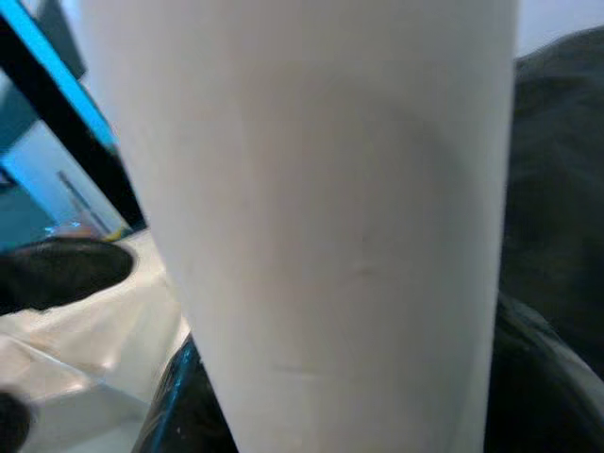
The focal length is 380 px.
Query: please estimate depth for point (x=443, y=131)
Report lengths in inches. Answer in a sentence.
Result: The camera is 1.9 in from point (x=443, y=131).
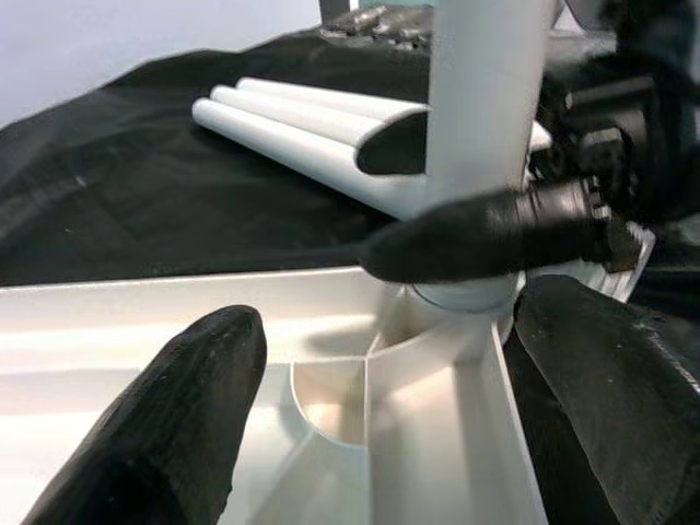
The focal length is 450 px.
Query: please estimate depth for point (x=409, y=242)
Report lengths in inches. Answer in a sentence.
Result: The camera is 6.1 in from point (x=409, y=242).
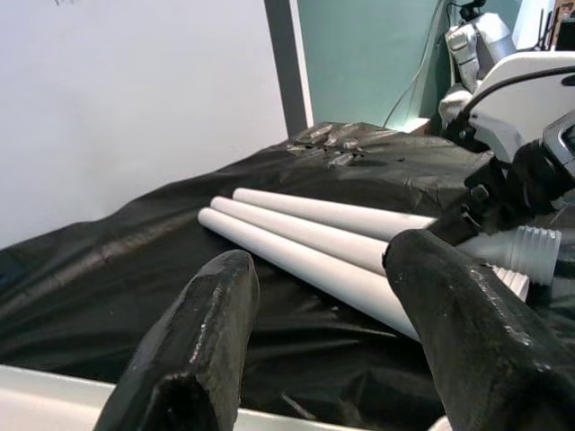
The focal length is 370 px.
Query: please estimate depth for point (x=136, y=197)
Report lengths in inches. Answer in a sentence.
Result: The camera is 23.8 in from point (x=136, y=197).
